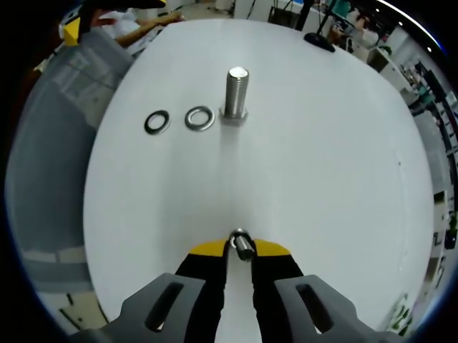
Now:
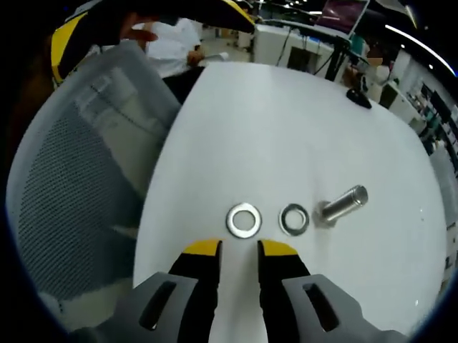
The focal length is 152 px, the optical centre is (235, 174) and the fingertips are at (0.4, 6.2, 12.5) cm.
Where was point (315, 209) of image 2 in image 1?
[222, 110]
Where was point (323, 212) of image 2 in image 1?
[226, 109]
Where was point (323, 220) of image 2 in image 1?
[227, 117]
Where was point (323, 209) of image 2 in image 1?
[224, 105]
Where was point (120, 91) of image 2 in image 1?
[99, 68]
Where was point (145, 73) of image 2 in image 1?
[111, 48]
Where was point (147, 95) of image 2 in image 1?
[115, 66]
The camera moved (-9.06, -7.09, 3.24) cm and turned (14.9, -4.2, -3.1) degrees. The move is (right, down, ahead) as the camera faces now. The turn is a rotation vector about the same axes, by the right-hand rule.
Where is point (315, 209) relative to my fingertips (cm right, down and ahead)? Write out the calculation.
Match in image 1: (222, 110)
Lens distortion: too large to triangulate
Depth by eye ~ 15.3 cm
Right of the camera ~ 9.1 cm
Down from the camera ~ 4.1 cm
From the fingertips = (right, down, depth) - fingertips = (9.1, 4.1, 15.3) - (0.4, 6.2, 12.5) = (8.7, -2.1, 2.8) cm
Between the fingers? no
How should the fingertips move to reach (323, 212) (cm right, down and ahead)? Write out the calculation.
Match in image 1: (226, 109)
Lens distortion: too large to triangulate
Depth by eye ~ 13.6 cm
Right of the camera ~ 9.3 cm
Down from the camera ~ 4.0 cm
From the fingertips = (right, down, depth) - fingertips = (9.3, 4.0, 13.6) - (0.4, 6.2, 12.5) = (8.9, -2.2, 1.1) cm
Between the fingers? no
